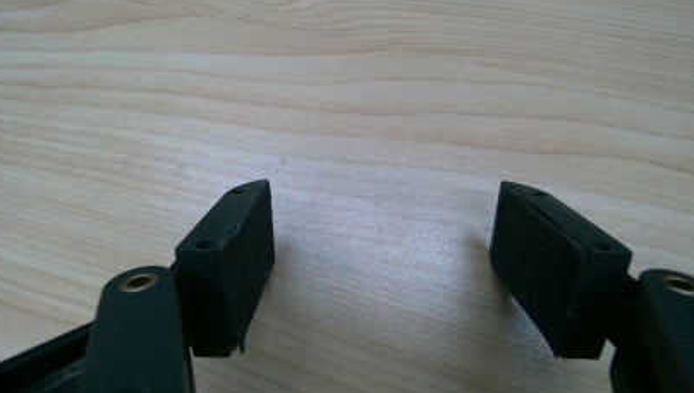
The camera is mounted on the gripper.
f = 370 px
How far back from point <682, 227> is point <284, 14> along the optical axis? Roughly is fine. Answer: about 5 centimetres
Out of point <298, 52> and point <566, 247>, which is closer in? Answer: point <566, 247>
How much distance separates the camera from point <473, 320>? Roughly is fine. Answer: about 10 centimetres
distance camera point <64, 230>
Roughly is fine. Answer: about 11 centimetres
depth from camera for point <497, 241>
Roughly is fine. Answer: about 10 centimetres
